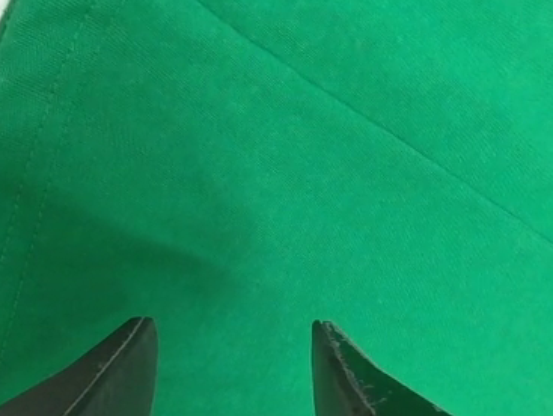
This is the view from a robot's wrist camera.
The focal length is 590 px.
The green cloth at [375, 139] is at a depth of 18.9cm.
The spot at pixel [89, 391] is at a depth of 9.3cm.
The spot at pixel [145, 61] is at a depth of 14.7cm.
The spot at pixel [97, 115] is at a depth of 14.4cm.
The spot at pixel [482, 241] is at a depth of 22.6cm.
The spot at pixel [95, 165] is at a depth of 14.6cm.
